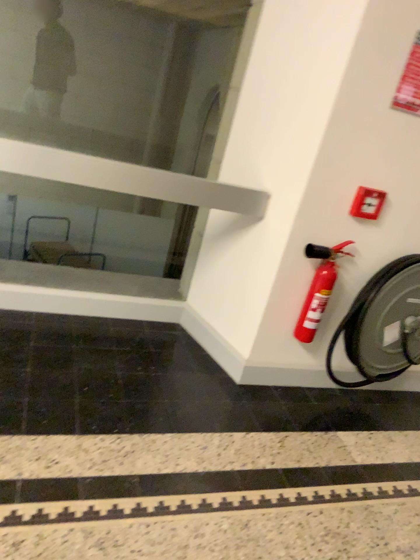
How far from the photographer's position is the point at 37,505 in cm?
149

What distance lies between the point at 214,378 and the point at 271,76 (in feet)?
4.93

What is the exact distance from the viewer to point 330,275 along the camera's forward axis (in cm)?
219

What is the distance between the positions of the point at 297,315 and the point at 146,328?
2.86ft

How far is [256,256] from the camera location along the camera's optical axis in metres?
2.30

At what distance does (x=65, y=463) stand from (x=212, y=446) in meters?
0.59

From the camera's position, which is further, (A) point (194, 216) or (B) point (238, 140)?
(A) point (194, 216)

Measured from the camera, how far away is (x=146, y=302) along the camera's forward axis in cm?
273

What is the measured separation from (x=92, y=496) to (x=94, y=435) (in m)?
0.28

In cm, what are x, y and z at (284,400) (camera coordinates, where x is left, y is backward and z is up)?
(-37, -236, -62)

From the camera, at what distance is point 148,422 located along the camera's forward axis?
196 cm

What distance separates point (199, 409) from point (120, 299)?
2.85 ft

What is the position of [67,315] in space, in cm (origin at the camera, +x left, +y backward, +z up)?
(79, -255, -20)

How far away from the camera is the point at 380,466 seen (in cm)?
209

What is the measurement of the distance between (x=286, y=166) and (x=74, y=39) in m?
1.10

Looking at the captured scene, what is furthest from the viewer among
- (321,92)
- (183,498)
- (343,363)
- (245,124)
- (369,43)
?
(343,363)

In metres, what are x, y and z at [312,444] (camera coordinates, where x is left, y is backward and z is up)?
(-0.46, -2.11, -0.75)

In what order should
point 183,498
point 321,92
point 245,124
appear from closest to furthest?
1. point 183,498
2. point 321,92
3. point 245,124

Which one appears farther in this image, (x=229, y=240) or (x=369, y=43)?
(x=229, y=240)

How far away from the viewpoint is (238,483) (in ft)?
5.87

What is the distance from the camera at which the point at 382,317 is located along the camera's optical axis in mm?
2275

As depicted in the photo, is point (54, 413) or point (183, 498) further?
point (54, 413)

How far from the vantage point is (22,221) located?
7.78 ft
